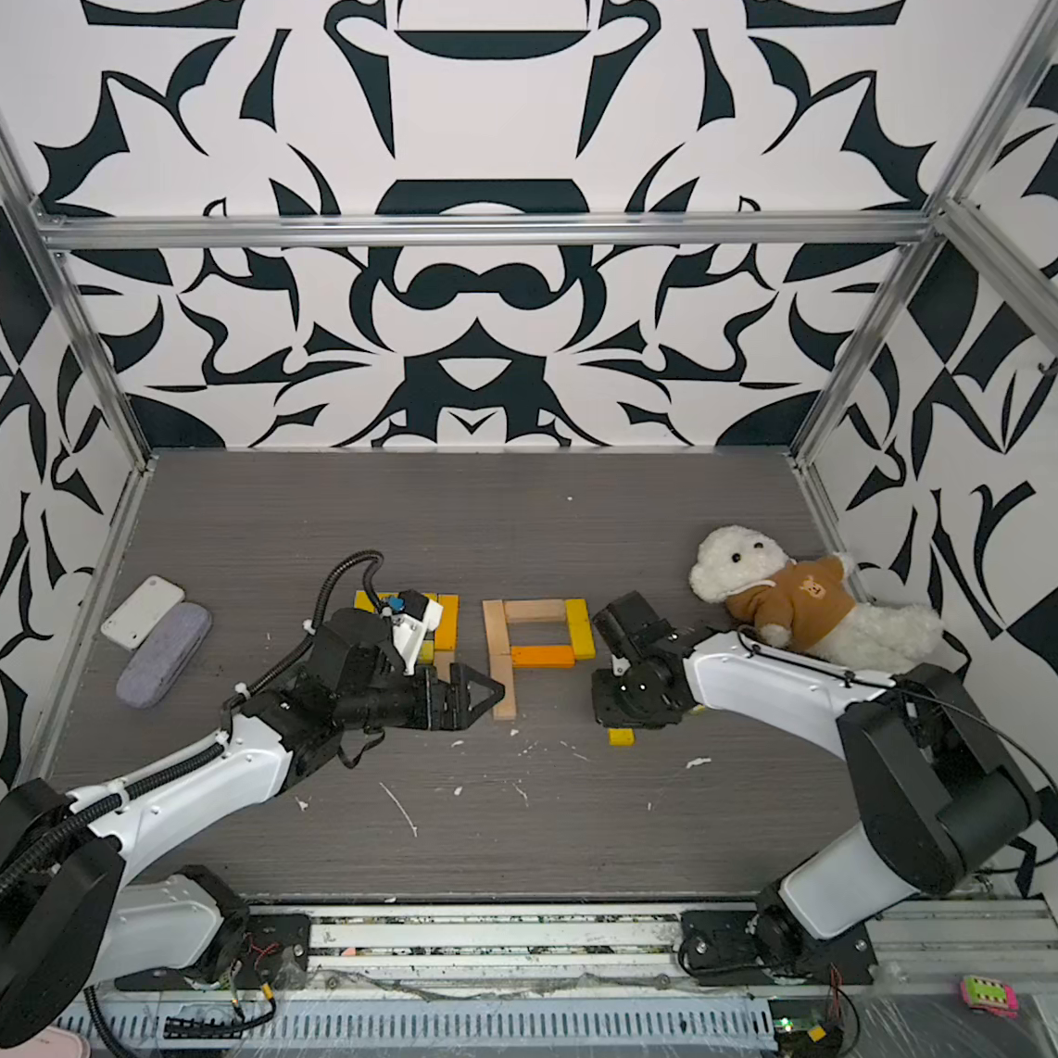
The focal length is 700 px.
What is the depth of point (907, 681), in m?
0.50
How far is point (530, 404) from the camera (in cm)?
121.2
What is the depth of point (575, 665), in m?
0.97
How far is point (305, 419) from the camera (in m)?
1.23
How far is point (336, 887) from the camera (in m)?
0.80
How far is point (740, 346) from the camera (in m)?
1.12
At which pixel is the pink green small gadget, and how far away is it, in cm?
(989, 994), 70.8 cm
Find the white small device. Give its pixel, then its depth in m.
(133, 623), 0.986 m
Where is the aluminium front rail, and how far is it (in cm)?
(1028, 942), 78.1 cm
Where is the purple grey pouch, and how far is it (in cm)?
(152, 669), 93.4 cm
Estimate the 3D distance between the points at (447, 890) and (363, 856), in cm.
10.7
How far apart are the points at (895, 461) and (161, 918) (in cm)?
110.2
